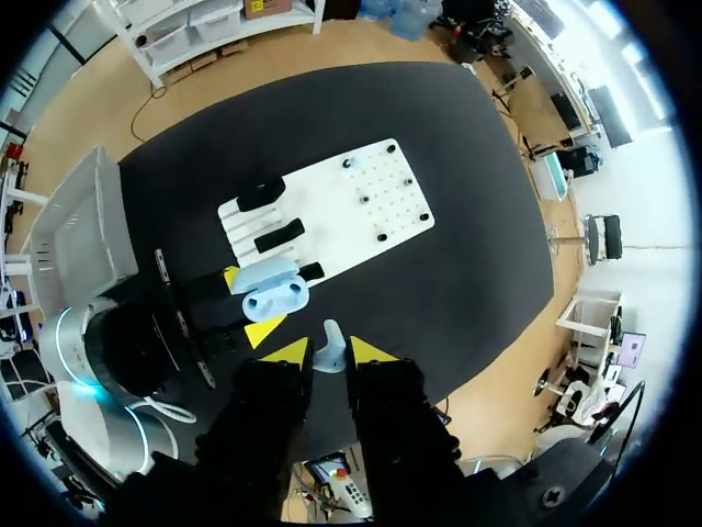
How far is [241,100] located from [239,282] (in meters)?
0.34

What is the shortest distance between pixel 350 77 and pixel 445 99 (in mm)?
208

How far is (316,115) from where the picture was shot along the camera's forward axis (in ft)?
1.07

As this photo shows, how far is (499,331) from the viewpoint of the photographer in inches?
15.38

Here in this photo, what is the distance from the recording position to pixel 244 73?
1.00m

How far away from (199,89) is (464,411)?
2.83m

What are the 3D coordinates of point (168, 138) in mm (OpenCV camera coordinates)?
(-290, -202, 283)

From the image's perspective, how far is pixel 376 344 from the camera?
0.34 metres

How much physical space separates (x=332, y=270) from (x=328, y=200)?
0.325ft

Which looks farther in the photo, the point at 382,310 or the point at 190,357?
the point at 382,310

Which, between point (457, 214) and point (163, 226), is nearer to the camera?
point (163, 226)

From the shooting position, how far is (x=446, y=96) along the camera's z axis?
1.213ft

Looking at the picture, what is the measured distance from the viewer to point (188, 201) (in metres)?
0.29

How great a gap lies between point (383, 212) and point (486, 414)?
2.08 m

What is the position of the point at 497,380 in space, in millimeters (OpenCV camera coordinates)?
(1269, 985, 1312)

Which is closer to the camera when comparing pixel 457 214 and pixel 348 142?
pixel 348 142

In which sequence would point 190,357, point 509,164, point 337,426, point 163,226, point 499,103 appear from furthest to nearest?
point 499,103 > point 509,164 > point 337,426 > point 163,226 > point 190,357

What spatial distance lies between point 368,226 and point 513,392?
227.3cm

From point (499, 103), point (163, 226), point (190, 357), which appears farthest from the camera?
point (499, 103)

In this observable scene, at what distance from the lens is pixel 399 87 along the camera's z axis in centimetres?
35.0

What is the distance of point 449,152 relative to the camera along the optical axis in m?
0.37

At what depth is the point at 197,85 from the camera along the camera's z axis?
950 mm

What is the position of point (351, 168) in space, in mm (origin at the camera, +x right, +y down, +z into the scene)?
(22, -130, 328)
